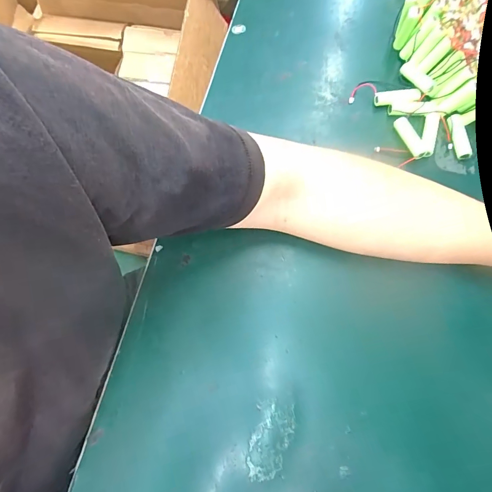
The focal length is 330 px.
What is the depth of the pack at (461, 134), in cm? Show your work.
Edges: (452, 114), (465, 159)
Physical span ≈ 5.2 cm
Apparent span = √((465 − 452)² + (159 − 114)²) = 47 px
Distance = focal length × physical span / apparent span = 330 × 5.2 / 47 = 36.5 cm
